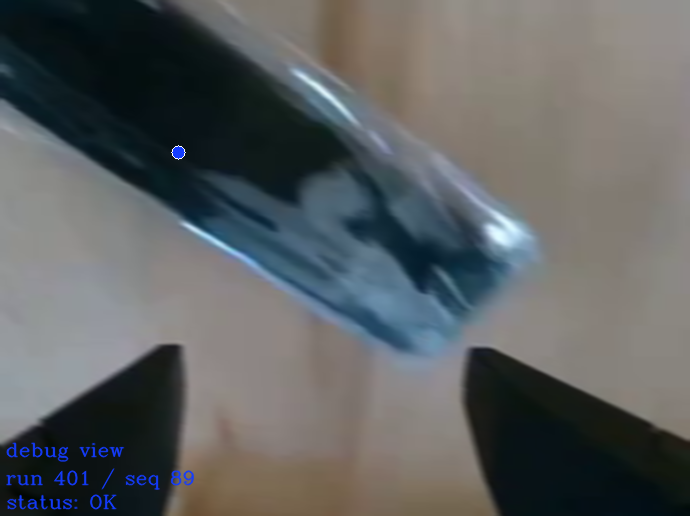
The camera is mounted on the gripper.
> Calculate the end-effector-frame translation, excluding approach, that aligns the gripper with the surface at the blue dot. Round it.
0.03m left, then 0.04m up
